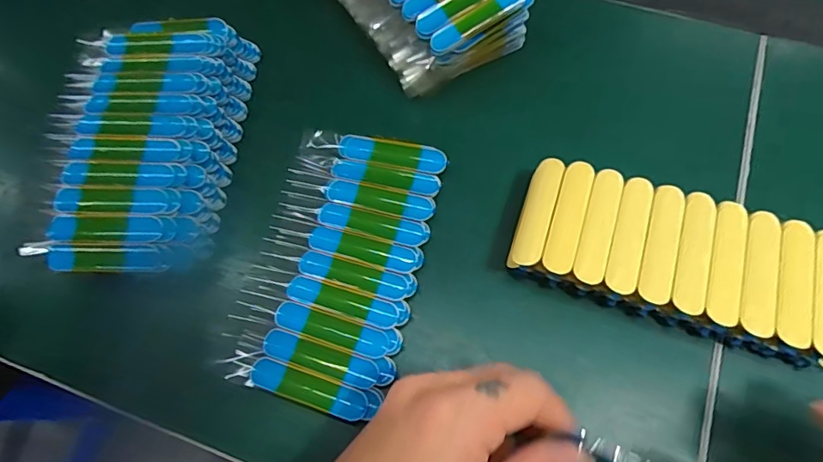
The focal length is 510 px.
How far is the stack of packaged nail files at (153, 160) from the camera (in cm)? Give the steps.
Edges: (171, 19), (110, 272)
Physical span ≈ 15.7 cm
Span in pixels = sqrt((171 - 110)^2 + (272 - 19)^2) = 260 px
Depth = focal length * physical span / span in pixels = 510 * 15.7 / 260 = 30.8 cm
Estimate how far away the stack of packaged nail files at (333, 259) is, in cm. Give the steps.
Edges: (366, 136), (299, 404)
Physical span ≈ 15.3 cm
Span in pixels = sqrt((366 - 299)^2 + (404 - 136)^2) = 276 px
Depth = focal length * physical span / span in pixels = 510 * 15.3 / 276 = 28.3 cm
